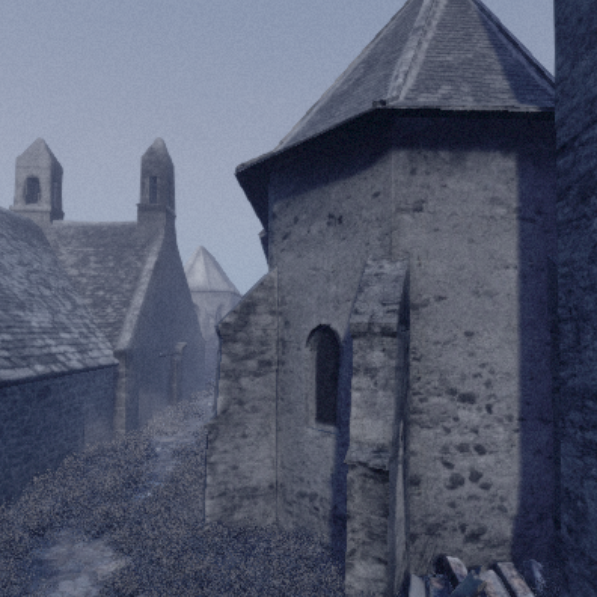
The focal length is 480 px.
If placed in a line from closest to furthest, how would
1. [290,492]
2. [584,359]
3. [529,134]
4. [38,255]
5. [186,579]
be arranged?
[584,359] → [186,579] → [529,134] → [290,492] → [38,255]

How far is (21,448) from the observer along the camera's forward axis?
36.8 feet

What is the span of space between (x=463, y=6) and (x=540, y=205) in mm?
4676

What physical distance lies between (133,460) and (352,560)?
8732 mm

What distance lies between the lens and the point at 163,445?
1617cm

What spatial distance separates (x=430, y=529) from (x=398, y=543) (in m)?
0.92

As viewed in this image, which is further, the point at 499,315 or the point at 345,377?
the point at 345,377

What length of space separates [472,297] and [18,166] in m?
23.8

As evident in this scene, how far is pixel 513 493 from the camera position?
730 cm

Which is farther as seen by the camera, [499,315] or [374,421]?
[499,315]

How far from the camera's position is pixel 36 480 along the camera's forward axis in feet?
38.0

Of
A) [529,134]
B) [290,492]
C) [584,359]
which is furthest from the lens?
[290,492]

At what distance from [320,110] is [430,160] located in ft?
10.5

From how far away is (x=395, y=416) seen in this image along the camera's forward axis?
6.57 m

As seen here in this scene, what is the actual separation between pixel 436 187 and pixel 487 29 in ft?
12.4

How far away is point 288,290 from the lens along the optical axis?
9.58 m

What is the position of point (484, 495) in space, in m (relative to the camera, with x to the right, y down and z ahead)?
(2.92, 3.07, 7.30)

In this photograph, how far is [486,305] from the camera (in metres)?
7.50

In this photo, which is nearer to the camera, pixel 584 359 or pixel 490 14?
pixel 584 359

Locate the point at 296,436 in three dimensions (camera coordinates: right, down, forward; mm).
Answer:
(-23, 2651, 9173)

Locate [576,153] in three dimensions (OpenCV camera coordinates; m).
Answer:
(3.72, -1.93, 6.33)

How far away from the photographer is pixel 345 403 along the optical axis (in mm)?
8178

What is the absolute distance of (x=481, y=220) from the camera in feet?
24.9
